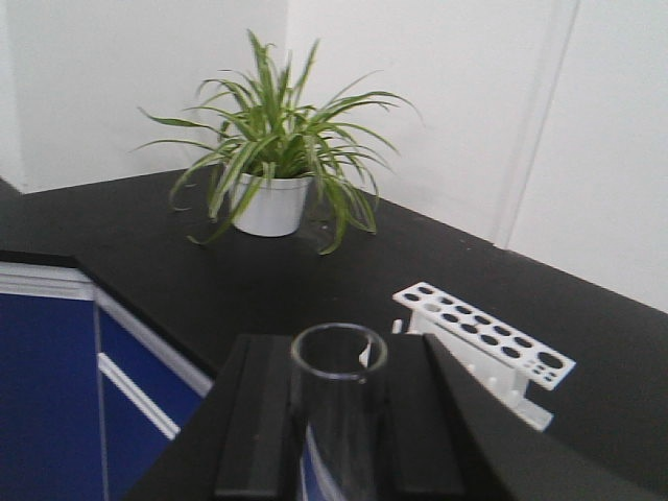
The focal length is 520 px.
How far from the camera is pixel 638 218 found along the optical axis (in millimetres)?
975

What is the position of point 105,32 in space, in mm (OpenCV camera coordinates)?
(-463, -410, 1061)

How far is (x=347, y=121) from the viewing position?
52.99 inches

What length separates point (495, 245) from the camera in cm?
116.2

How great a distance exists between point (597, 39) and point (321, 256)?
0.64m

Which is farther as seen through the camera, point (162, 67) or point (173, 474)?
point (162, 67)

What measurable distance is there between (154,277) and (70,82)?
48.7 cm

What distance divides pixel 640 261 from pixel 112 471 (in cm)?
114.3

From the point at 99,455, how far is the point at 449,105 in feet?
3.50

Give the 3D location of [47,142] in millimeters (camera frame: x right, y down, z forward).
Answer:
(-575, -185, 1049)

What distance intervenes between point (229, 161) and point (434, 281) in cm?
45.4

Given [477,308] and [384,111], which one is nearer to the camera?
[477,308]

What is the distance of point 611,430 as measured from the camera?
2.160 feet

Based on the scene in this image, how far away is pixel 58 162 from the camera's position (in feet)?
3.54

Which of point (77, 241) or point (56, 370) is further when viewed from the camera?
point (56, 370)

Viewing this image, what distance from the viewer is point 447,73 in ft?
3.77

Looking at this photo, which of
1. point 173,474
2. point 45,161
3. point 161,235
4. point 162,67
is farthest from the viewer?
point 162,67

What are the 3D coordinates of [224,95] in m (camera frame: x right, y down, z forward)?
(-0.280, -0.359, 1.340)

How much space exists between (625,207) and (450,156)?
37.5 centimetres

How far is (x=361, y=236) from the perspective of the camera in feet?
3.61

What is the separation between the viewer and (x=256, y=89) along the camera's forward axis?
39.22 inches

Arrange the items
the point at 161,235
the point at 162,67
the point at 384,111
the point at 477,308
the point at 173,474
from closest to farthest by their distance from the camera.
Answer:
the point at 173,474
the point at 477,308
the point at 161,235
the point at 162,67
the point at 384,111

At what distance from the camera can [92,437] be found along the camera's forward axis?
1072 millimetres
